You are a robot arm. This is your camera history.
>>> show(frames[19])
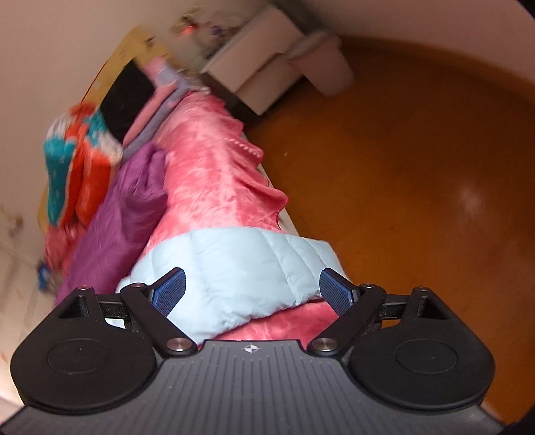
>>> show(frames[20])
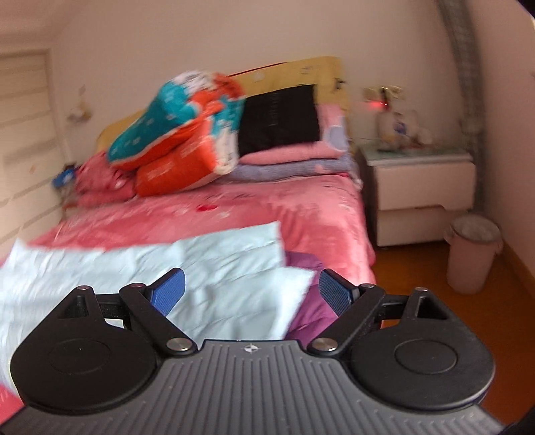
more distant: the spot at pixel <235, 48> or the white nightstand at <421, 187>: The spot at pixel <235, 48>.
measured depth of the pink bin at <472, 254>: 64.7 cm.
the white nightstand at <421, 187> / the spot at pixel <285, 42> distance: 98.5 cm.
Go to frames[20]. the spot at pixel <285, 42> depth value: 106.1 cm.
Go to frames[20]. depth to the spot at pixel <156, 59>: 129.2 cm.
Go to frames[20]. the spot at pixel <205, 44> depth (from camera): 117.5 cm.
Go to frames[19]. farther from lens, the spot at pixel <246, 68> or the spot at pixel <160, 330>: The spot at pixel <246, 68>.
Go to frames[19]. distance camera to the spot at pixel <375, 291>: 8.7 cm.
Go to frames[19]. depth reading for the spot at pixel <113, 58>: 111.3 cm.
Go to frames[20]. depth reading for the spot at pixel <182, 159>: 83.8 cm.
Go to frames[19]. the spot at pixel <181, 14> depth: 110.8 cm.
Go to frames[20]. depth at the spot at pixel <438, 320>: 5.7 cm.
